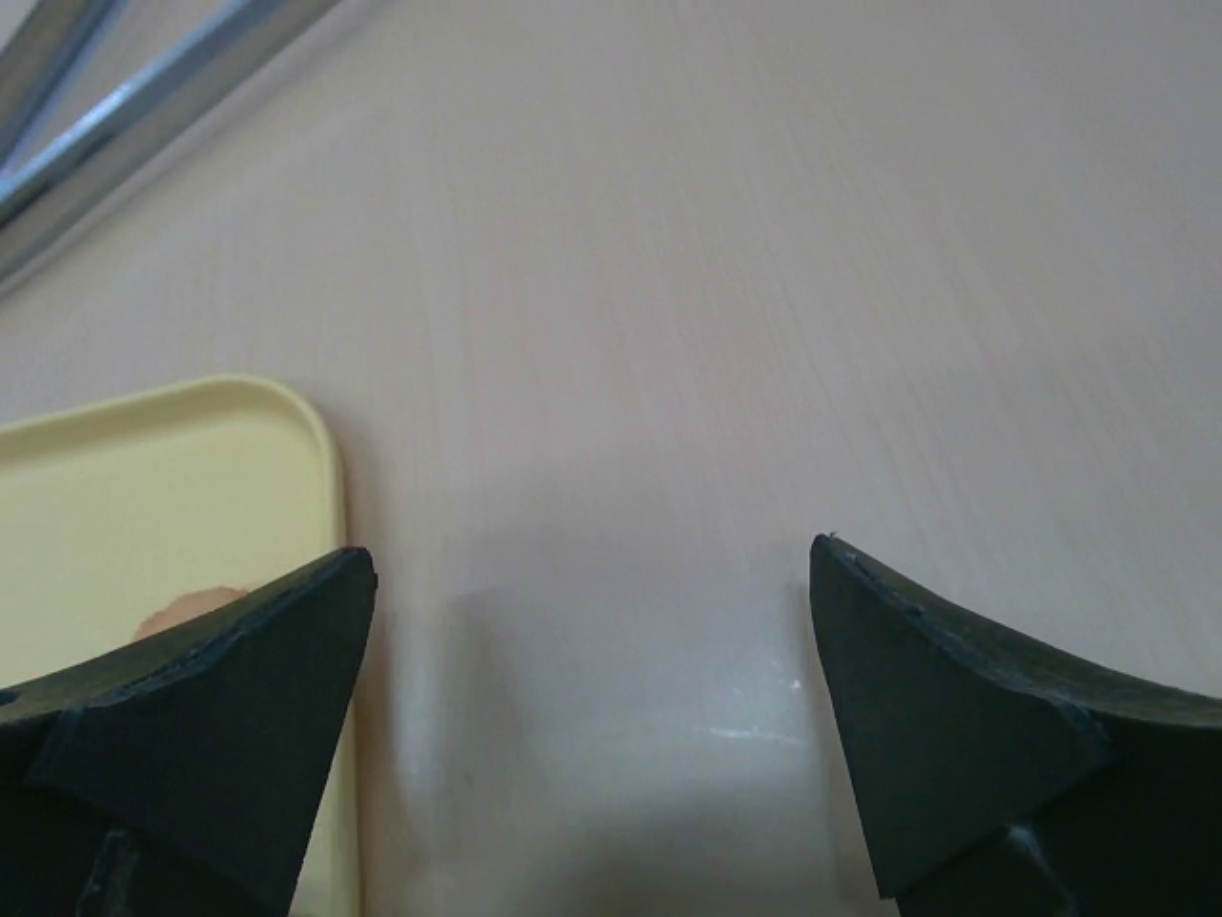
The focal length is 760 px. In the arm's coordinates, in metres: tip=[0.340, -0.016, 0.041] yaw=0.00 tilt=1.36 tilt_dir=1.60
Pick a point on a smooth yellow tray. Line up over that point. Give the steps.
Smooth yellow tray: pixel (142, 501)
Spot straight below the gripper: (605, 598)
Error right in the image ≈ -0.120 m
Error up in the image ≈ 0.030 m
Image right, in the arm's axes = (cos(yaw), sin(yaw)) = (cos(0.00), sin(0.00)) = (1.000, 0.000)
Image up, in the arm's axes = (-sin(yaw), cos(yaw)) = (0.000, 1.000)
Move = error right × image right + error up × image up = -0.120 × (1.000, 0.000) + 0.030 × (0.000, 1.000) = (-0.120, 0.030) m
Goal = tip + move = (0.340, -0.016) + (-0.120, 0.030) = (0.220, 0.014) m
Length of the move = √((-0.120)² + 0.030²) = 0.124 m
Lined up before the move (within 0.02 m)? 0.124 ≥ 0.02, so no
